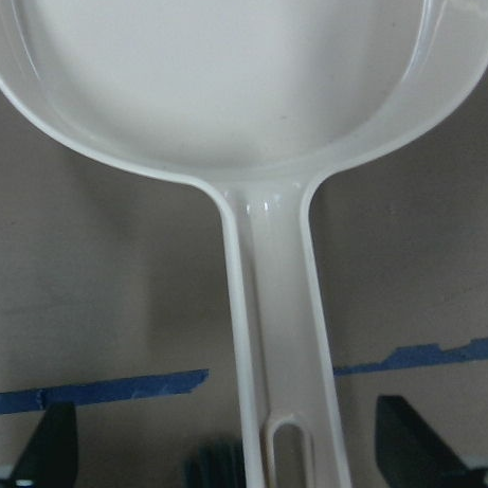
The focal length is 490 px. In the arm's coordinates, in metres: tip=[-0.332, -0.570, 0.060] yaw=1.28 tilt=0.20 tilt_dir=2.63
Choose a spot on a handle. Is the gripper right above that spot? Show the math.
Handle: pixel (285, 376)
Where the gripper would land: (207, 374)
Gap right in the picture ≈ 0.021 m
Gap up in the picture ≈ 0.011 m
Picture right, in the arm's axes = (cos(yaw), sin(yaw)) = (cos(1.28), sin(1.28)) = (0.287, 0.958)
Picture up, in the arm's axes = (-sin(yaw), cos(yaw)) = (-0.958, 0.287)
Move = gap right × picture right + gap up × picture up = 0.021 × (0.287, 0.958) + 0.011 × (-0.958, 0.287) = (-0.005, 0.023) m
New position = tip + move = (-0.332, -0.570) + (-0.005, 0.023) = (-0.337, -0.547) m
Distance to move = √((-0.005)² + 0.023²) = 0.024 m
Lined up (within 0.02 m)? 0.024 ≥ 0.02, so no
